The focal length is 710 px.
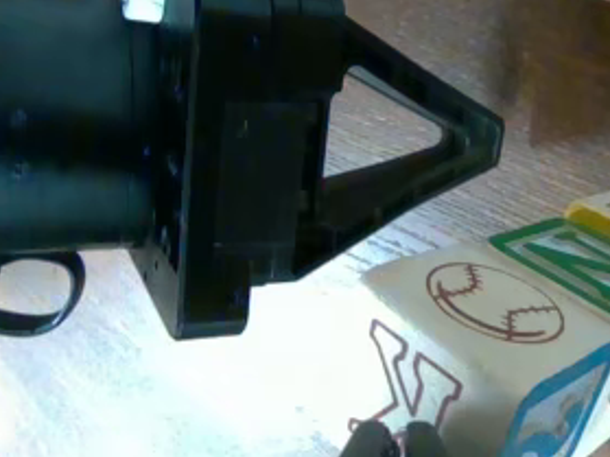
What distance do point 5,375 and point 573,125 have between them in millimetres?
449

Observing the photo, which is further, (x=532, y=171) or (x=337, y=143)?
(x=337, y=143)

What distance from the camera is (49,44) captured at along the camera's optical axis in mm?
140

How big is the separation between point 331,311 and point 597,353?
182mm

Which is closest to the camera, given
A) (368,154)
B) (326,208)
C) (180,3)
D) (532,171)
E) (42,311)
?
(180,3)

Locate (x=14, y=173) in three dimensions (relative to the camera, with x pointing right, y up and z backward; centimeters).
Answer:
(-5.3, 1.0, -13.7)

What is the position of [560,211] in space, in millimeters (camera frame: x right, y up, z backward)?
(77, 5, -206)

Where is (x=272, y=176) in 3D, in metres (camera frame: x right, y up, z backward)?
(-0.006, 0.010, -0.135)

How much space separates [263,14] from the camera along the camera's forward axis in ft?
0.41

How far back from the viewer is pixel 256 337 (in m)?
0.32

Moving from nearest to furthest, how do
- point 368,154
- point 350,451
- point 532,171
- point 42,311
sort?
point 350,451 < point 532,171 < point 368,154 < point 42,311

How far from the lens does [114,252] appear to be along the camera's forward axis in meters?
0.40

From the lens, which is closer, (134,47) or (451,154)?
(134,47)

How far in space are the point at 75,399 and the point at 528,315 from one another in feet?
1.29

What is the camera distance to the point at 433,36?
0.23 meters

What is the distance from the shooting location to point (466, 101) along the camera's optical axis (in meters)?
0.19

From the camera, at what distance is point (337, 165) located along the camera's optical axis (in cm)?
27.0

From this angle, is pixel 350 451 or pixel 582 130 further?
pixel 582 130

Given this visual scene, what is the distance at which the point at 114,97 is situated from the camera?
0.14m

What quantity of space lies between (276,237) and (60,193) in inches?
1.66

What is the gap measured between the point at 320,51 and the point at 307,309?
0.568 feet

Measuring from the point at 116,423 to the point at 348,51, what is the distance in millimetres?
316

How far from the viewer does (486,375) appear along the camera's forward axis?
0.09 metres
